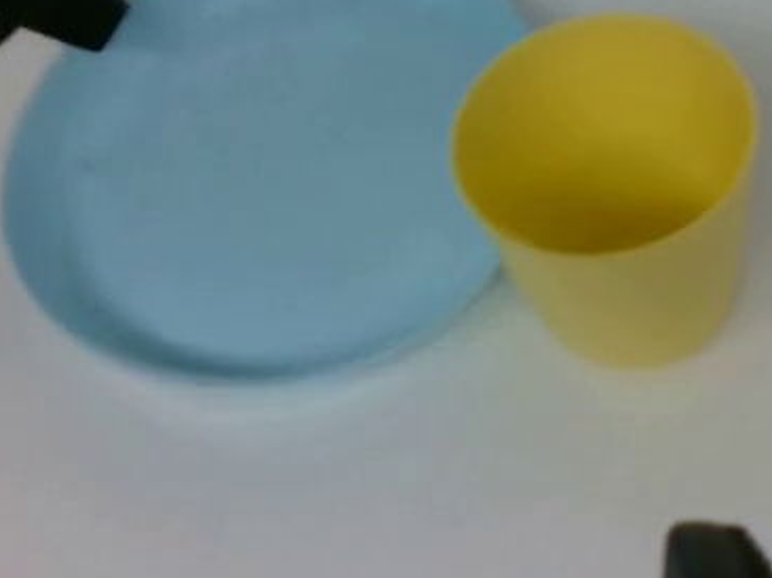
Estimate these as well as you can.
In this gripper camera view, is the cup too wide to fit between fingers that open to 4 centimetres? -> Yes.
Given that the cup won't move, must the plate located at column 233, row 203 go left or right to reach it? -> right
